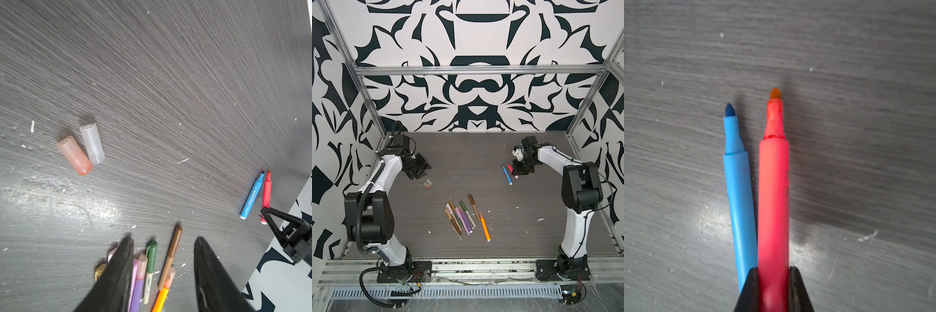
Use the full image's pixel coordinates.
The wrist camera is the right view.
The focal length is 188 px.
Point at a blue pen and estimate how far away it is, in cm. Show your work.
Location: (740, 197)
Opposite edges: (728, 198), (752, 196)
Span in pixels = √((752 − 728)² + (198 − 196)²) = 24 px
Actual span ≈ 1.4 cm
Depth = focal length × actual span ÷ span in pixels = 188 × 1.4 ÷ 24 = 11.0 cm
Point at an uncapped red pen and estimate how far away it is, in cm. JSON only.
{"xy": [774, 189], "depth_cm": 8.7}
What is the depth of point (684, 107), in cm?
12.5
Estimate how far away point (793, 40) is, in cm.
9.8
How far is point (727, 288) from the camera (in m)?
0.149
